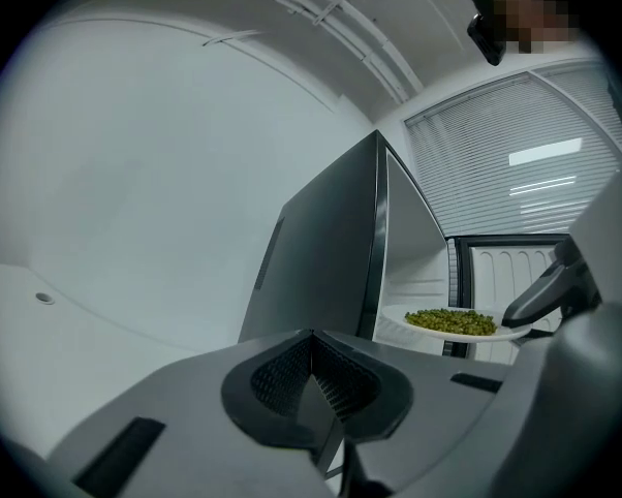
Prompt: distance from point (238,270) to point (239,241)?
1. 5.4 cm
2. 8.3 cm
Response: 2

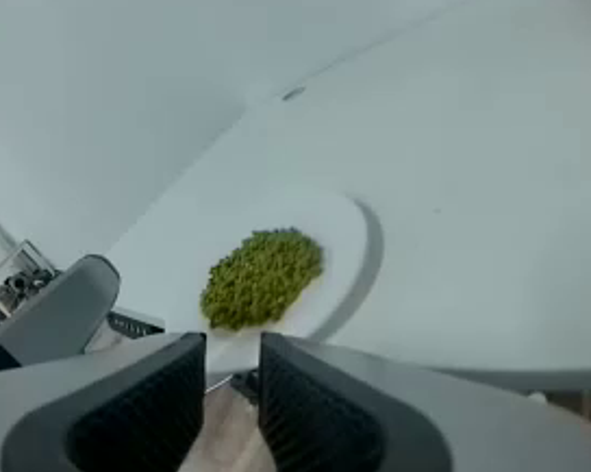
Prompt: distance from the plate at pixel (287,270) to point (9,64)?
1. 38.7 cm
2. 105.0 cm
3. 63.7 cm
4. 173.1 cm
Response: 4

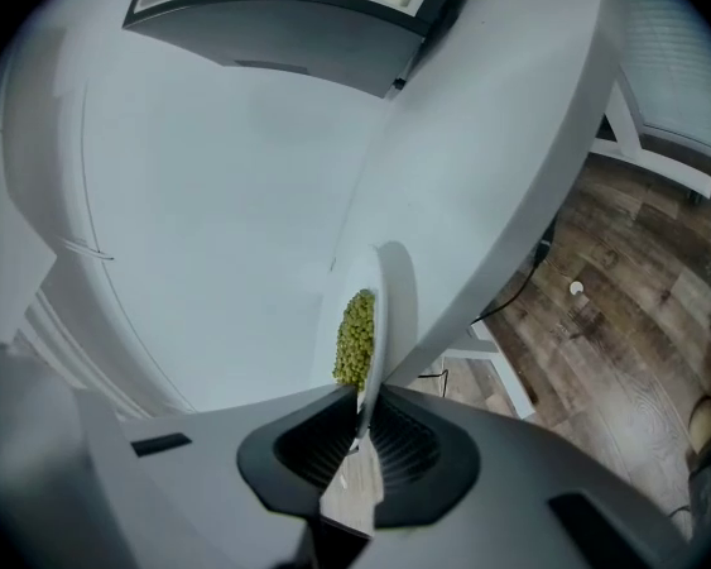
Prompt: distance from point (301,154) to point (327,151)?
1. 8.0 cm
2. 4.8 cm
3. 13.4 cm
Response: 1

